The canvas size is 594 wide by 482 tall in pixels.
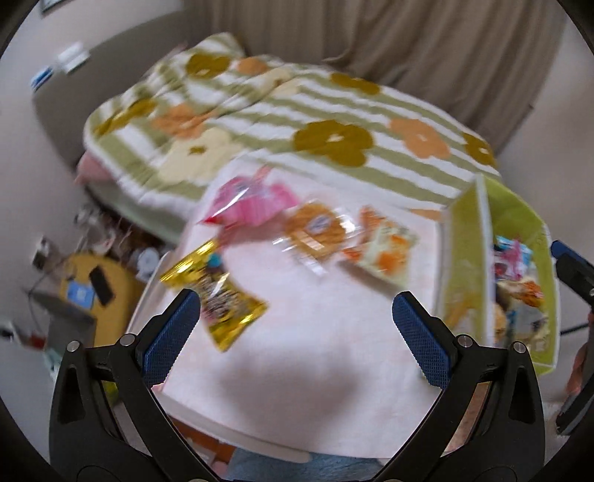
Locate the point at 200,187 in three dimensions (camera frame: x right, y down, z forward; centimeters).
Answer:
(-27.1, -12.0, 59.0)

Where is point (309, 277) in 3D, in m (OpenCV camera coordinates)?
(0.017, 0.068, 0.326)

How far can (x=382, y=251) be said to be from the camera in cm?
29.0

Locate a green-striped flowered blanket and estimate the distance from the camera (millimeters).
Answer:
[297,122], 795 millimeters

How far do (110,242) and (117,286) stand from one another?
53.4cm

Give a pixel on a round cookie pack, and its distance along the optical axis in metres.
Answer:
[316,230], 0.332 metres

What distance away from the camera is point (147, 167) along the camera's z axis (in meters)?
0.609

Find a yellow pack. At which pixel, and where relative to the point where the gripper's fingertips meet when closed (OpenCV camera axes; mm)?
[219, 296], offset (-94, 46, 127)

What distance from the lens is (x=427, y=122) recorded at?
35.40 inches

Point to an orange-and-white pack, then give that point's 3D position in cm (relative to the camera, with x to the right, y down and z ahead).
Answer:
(382, 248), at (11.3, 2.5, 29.2)

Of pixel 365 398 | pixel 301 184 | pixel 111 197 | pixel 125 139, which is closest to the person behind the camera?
pixel 365 398

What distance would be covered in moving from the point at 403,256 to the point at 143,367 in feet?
1.019

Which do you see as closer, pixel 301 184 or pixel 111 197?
pixel 301 184

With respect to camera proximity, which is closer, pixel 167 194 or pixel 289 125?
pixel 167 194

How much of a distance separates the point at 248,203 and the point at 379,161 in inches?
23.73

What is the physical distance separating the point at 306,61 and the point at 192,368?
1474 mm

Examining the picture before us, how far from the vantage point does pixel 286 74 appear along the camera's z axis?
0.941 m

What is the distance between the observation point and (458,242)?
0.294 meters

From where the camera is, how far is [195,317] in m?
0.097

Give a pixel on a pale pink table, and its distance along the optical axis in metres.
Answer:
(297, 352), 0.272 metres

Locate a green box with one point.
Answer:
(520, 222)

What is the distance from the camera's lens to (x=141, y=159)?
23.56 inches

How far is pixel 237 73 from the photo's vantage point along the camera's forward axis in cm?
86.1
